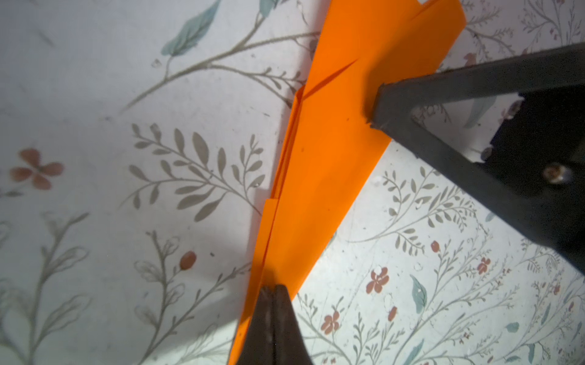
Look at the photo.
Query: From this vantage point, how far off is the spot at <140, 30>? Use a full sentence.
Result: The spot at <140, 30> appears at a camera distance of 7 cm.
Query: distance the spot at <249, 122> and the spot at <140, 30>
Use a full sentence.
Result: The actual distance between the spot at <249, 122> and the spot at <140, 30> is close to 5 cm.
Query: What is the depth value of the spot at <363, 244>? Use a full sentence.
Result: The spot at <363, 244> lies at roughly 11 cm from the camera.
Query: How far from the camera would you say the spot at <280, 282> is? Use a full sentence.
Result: From the look of it, the spot at <280, 282> is 10 cm from the camera.
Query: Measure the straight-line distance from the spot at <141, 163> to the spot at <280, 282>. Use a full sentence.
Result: The real-world distance between the spot at <141, 163> and the spot at <280, 282> is approximately 8 cm.
